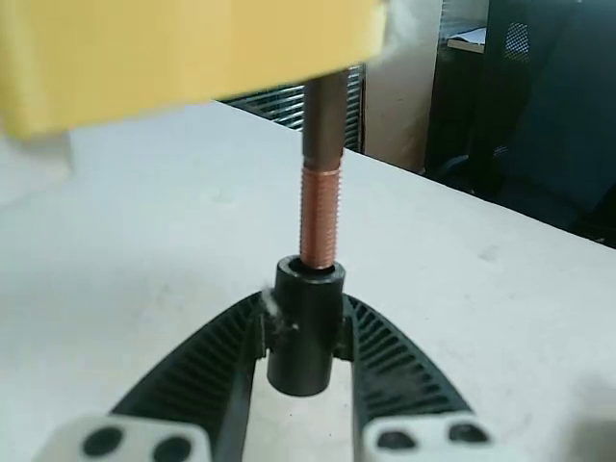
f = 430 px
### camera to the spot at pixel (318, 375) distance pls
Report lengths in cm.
12.7 centimetres

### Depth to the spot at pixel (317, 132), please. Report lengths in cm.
10.6 centimetres

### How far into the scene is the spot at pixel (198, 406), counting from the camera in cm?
8.3 centimetres

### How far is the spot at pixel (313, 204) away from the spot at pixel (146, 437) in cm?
6.5 centimetres

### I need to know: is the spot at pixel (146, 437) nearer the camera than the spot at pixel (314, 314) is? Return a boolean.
true

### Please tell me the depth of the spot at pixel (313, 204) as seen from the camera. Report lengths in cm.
11.4 centimetres

